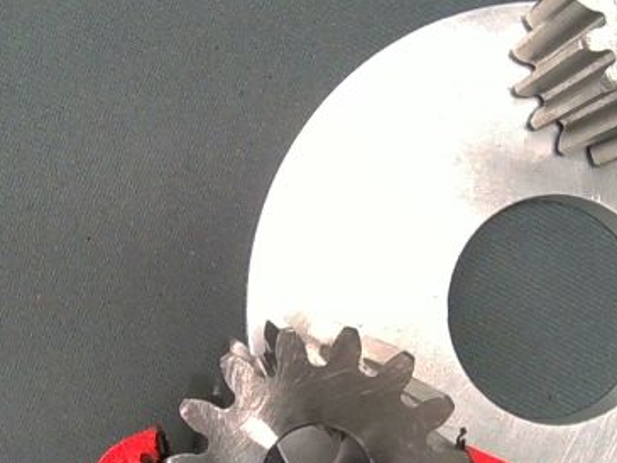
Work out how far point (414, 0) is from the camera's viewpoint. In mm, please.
163 mm
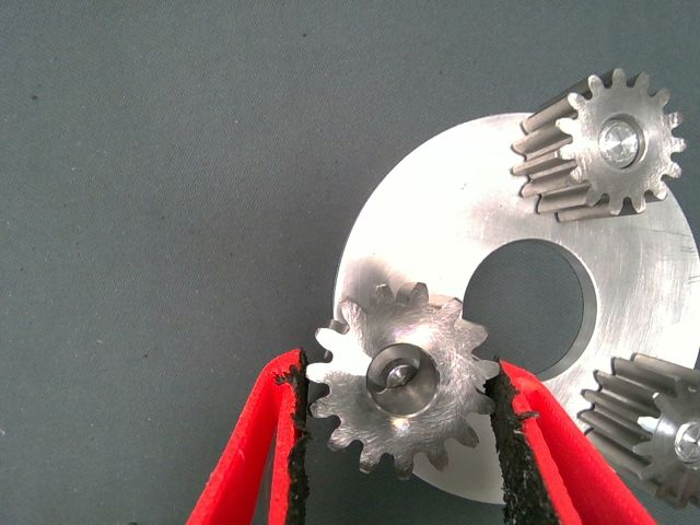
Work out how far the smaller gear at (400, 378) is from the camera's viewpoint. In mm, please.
91 mm
